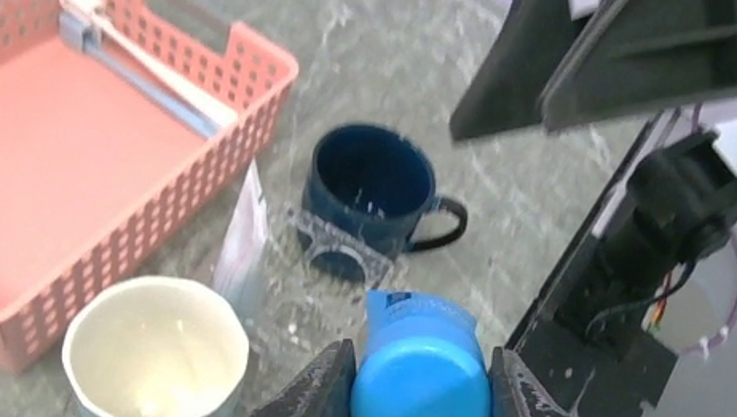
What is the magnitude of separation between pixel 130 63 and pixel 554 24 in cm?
40.4

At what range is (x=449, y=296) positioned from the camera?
0.550m

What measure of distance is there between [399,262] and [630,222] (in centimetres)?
19.7

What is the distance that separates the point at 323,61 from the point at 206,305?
375 millimetres

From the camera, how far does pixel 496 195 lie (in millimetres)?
637

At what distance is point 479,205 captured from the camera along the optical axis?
623mm

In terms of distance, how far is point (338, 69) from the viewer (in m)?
0.689

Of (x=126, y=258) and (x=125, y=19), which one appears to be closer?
(x=126, y=258)

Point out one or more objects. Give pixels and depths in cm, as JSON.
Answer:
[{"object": "toothbrush", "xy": [176, 83], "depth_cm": 59.5}, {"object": "dark blue mug", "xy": [374, 182], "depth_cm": 55.2}]

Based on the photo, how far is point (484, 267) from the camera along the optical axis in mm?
579

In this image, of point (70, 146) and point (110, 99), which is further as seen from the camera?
point (110, 99)

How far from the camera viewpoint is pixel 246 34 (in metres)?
0.553

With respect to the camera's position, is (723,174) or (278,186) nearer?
(723,174)

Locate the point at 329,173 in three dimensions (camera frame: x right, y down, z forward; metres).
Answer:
(-0.027, -0.025, 0.531)

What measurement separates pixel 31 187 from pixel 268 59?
0.628 feet

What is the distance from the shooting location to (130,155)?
0.557 meters

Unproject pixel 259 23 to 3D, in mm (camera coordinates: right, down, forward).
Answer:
(-101, -175, 699)

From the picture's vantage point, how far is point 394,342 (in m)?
0.126
